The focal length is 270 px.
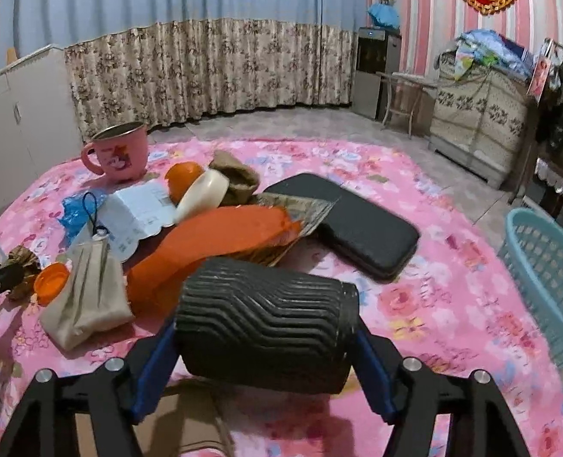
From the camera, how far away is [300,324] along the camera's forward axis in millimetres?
94

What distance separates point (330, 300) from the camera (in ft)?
0.334

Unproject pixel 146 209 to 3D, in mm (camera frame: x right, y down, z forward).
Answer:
(-118, -18, 212)

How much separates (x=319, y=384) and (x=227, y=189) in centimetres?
17.6

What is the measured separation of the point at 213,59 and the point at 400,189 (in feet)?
7.373

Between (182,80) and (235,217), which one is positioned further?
(182,80)

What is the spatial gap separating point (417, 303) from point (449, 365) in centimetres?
5.7

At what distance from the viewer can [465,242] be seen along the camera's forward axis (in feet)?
0.792

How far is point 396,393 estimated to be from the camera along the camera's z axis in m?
0.062

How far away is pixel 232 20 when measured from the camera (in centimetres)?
175.0

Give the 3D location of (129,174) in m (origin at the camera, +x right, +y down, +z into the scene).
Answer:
(-0.202, -0.076, 0.309)

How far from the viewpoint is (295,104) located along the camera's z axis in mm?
2694

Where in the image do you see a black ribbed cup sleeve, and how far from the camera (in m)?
[267,326], 0.094 m

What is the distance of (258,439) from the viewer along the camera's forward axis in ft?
0.344

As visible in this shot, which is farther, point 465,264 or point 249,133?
point 249,133

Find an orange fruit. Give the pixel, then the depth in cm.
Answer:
[184, 175], 25.5 cm

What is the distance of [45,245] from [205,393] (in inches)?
9.89

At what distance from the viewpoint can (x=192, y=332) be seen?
92 millimetres

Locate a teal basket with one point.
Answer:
(558,281)

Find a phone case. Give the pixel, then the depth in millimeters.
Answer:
(192, 444), 98 millimeters

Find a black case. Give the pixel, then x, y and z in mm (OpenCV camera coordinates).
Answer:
(360, 224), at (71, -4, 234)

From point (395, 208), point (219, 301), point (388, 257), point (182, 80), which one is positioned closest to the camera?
point (219, 301)
